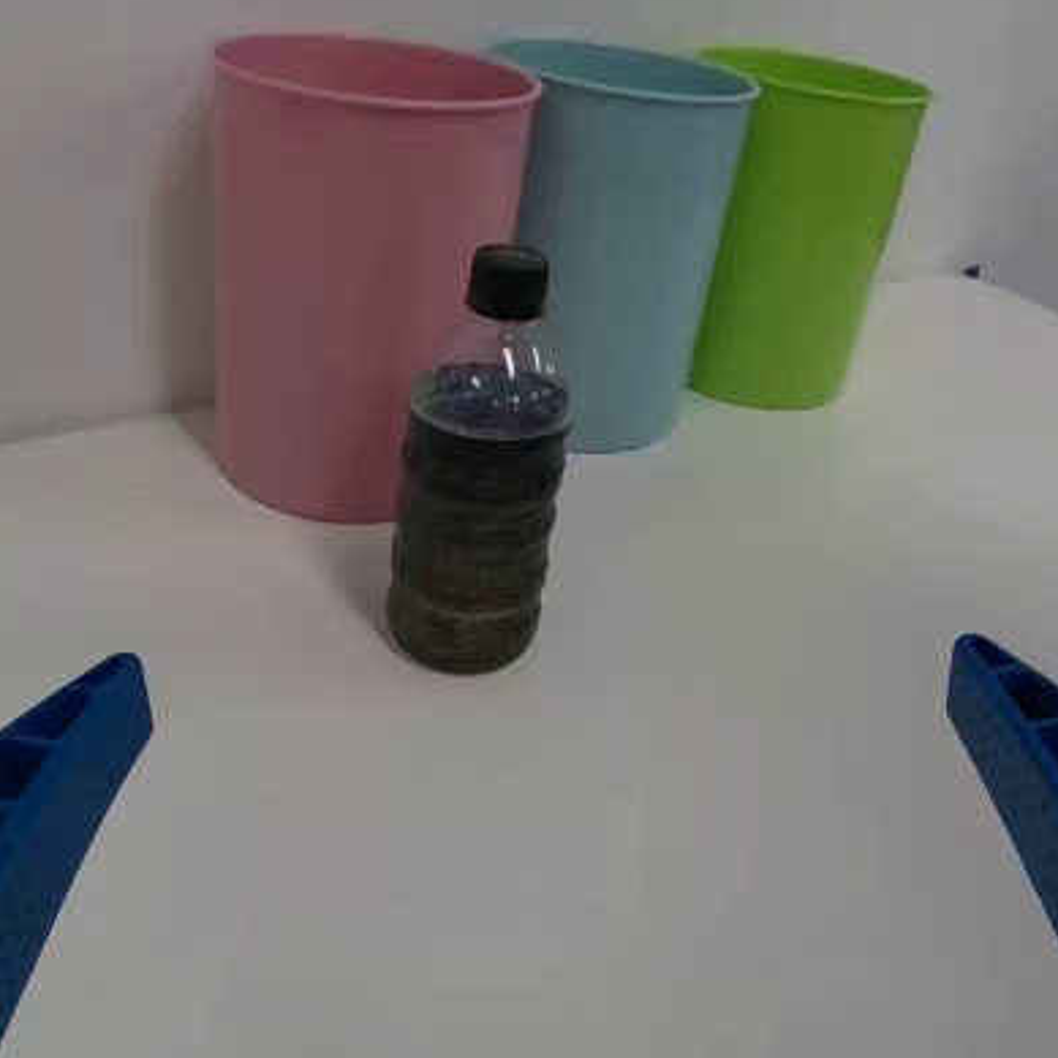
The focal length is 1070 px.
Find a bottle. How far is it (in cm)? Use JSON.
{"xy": [480, 482], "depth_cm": 42.0}
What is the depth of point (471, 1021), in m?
0.32
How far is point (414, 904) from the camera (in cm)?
35.2
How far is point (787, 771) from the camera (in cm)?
42.8
